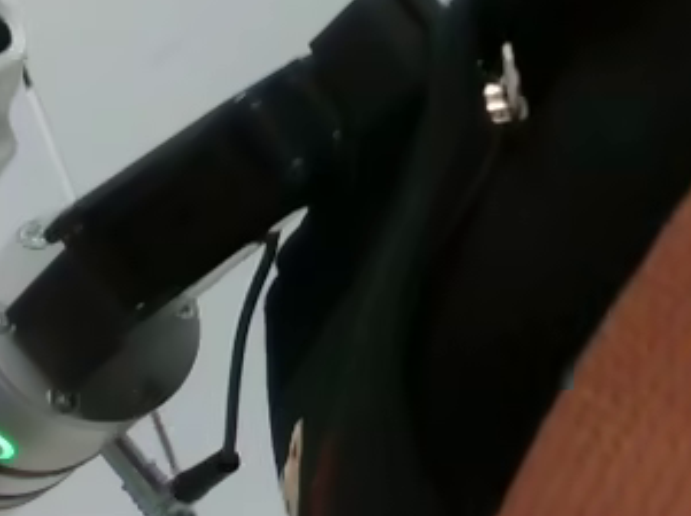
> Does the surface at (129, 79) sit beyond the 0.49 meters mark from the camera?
Yes.
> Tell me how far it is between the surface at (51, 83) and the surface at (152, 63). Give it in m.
About 0.052 meters, straight-line.
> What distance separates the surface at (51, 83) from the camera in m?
Maybe 0.728 meters.
